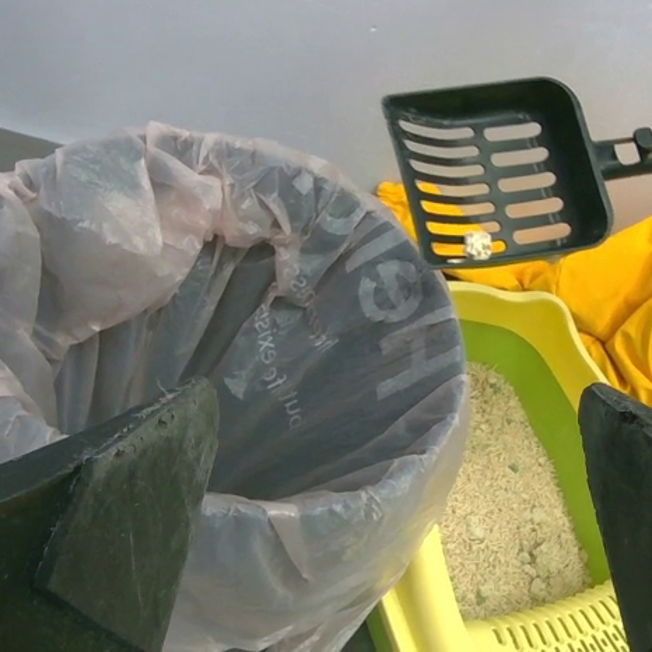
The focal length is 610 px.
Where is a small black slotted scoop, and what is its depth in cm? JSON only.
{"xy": [495, 151], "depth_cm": 32.6}
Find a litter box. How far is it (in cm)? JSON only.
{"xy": [516, 323], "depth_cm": 61.3}
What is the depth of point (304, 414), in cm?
36.3
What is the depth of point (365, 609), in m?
0.305
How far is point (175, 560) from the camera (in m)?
0.123
